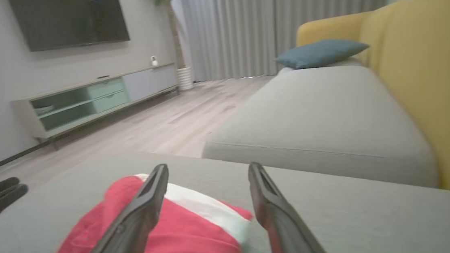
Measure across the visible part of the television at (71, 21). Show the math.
Real span ≈ 117.3 cm
Edges: (17, 21), (124, 21)
Span in the image = 124 − 17 = 107 px
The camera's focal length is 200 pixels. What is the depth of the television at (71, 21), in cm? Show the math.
Distance = focal length × real span / span in the image = 200 × 117.3 / 107 = 219.3 cm
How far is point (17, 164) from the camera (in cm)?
171.8
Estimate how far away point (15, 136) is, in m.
1.80
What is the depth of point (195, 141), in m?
1.47
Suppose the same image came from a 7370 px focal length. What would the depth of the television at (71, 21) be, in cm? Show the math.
Distance = focal length × real span / span in the image = 7370 × 117.3 / 107 = 8079.4 cm
